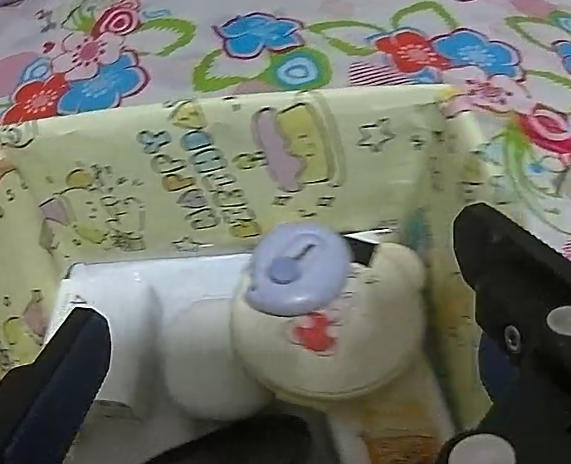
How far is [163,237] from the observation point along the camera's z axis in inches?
8.86

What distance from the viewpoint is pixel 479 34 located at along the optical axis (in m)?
0.380

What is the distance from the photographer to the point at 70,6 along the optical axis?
43.9 cm

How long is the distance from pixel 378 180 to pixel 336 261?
0.039m

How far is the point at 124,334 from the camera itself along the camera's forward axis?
0.645 feet

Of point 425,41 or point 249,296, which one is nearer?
point 249,296

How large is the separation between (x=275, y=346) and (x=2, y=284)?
0.355ft

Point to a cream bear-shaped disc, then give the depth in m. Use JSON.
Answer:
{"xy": [335, 343], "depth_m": 0.184}

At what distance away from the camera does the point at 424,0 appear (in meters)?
0.418

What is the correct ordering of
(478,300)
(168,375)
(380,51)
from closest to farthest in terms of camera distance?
(478,300), (168,375), (380,51)

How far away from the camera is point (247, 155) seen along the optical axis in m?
0.195

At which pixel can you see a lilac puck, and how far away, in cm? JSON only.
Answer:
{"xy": [299, 260], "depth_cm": 19.5}

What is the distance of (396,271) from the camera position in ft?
0.668

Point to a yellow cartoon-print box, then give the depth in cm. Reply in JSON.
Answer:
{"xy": [203, 168], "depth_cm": 19.8}

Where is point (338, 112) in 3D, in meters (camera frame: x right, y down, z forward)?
(0.020, -0.044, 0.185)

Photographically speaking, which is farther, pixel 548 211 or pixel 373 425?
pixel 548 211

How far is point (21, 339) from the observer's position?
0.185 meters

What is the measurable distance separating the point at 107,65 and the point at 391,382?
32.1cm

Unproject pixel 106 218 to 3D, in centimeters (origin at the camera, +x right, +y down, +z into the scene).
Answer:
(-7.8, -0.5, 21.3)

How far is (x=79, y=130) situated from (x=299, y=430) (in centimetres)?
13.6
